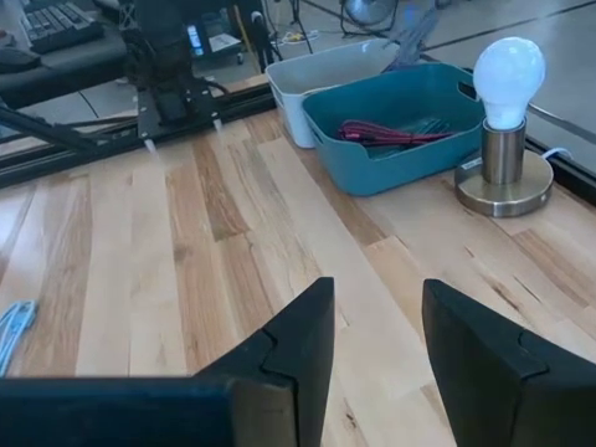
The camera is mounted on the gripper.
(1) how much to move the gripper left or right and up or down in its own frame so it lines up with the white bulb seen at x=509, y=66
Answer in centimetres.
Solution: Move 12.8 centimetres right and 6.2 centimetres up.
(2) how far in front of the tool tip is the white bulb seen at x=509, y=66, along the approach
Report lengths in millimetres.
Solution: It's 262 millimetres.
